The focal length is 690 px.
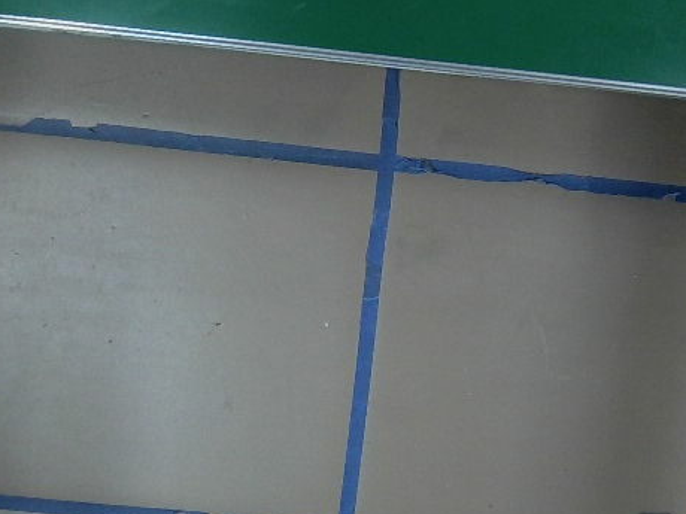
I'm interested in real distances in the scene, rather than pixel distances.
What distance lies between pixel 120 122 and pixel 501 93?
0.762 feet

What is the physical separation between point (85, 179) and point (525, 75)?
266 millimetres

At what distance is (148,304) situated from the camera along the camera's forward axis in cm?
43.8

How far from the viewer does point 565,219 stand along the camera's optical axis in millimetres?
429

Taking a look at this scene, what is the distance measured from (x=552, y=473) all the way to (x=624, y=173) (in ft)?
0.66

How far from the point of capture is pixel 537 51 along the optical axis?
1.146 ft

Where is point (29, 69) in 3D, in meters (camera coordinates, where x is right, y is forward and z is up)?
(-0.187, 0.424, 0.112)

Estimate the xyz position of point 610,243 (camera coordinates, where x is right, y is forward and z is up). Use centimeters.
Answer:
(16.9, 43.0, 0.9)

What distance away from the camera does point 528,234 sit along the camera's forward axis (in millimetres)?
430

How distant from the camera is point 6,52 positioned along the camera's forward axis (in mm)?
423

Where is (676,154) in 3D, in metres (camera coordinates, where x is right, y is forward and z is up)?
(0.208, 0.425, 0.064)

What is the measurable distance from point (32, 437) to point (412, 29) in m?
0.34

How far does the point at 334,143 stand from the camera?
426 mm

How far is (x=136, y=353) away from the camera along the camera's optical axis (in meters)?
0.44

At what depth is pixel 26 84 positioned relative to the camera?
1.394 feet

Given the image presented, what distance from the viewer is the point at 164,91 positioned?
0.42 metres

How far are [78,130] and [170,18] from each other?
0.378 ft

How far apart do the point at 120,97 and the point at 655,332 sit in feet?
1.20
